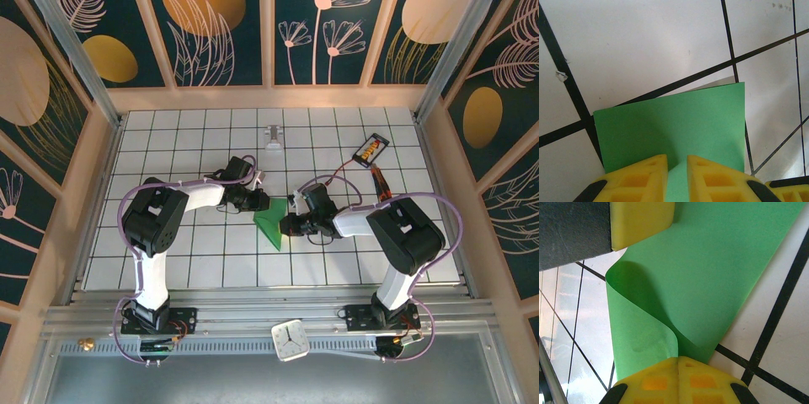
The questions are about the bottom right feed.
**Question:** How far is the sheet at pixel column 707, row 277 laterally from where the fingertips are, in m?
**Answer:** Maybe 0.015 m right.

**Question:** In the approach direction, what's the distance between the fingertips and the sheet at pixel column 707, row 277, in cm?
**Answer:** The sheet at pixel column 707, row 277 is 1.5 cm ahead.

